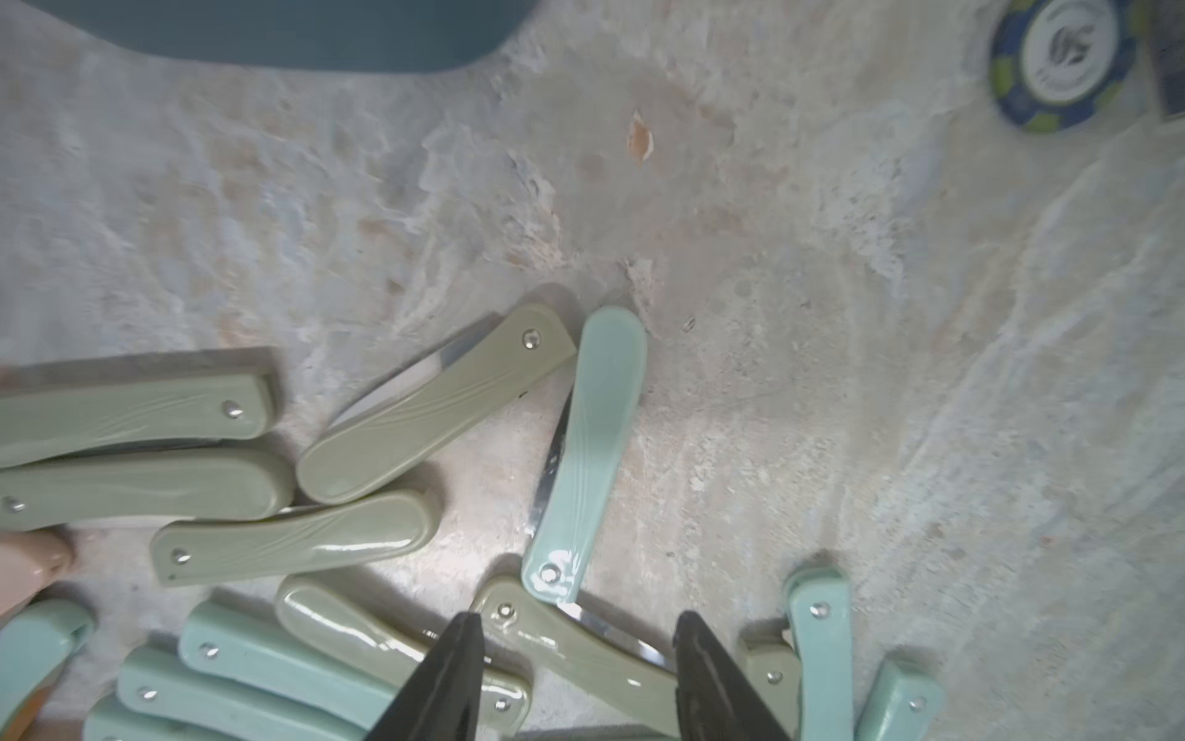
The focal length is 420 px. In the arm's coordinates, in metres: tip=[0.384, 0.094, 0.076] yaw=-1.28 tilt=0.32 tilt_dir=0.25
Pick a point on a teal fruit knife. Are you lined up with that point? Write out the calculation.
Teal fruit knife: pixel (588, 449)
Where the gripper would land: (576, 517)
Offset right in the image ≈ 0.004 m
Offset up in the image ≈ 0.024 m
Image right, in the arm's axes = (cos(yaw), sin(yaw)) = (cos(-1.28), sin(-1.28)) = (0.287, -0.958)
Image up, in the arm's axes = (-sin(yaw), cos(yaw)) = (0.958, 0.287)
Move = offset right * image right + offset up * image up = 0.004 * (0.287, -0.958) + 0.024 * (0.958, 0.287) = (0.024, 0.003) m
Target = tip + move = (0.384, 0.094) + (0.024, 0.003) = (0.408, 0.097) m
Length of the move = sqrt(0.024^2 + 0.003^2) = 0.024 m
Lined up (within 0.02 m)? 0.024 >= 0.02, so no
